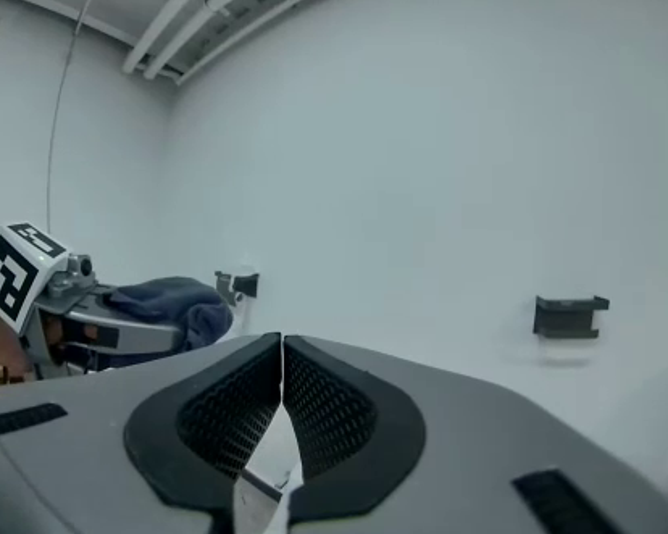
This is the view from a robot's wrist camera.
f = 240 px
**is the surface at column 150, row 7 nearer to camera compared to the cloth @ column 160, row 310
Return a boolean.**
False

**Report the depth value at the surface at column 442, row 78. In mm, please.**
628 mm.

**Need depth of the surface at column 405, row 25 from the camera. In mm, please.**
647 mm.

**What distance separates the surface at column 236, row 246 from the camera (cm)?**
103.2 cm.

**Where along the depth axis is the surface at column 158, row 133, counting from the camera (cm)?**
131.3 cm.

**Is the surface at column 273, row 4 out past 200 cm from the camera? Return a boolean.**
False

